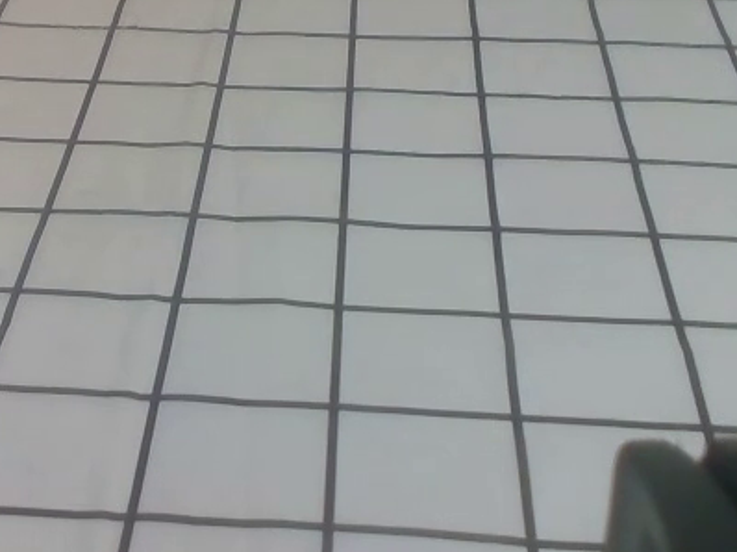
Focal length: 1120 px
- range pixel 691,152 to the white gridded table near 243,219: 152mm.
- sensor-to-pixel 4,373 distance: 296mm.
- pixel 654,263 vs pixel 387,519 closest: Pixel 387,519.
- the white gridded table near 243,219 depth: 350mm.
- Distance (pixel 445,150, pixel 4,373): 167mm.
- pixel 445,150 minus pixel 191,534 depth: 123mm.
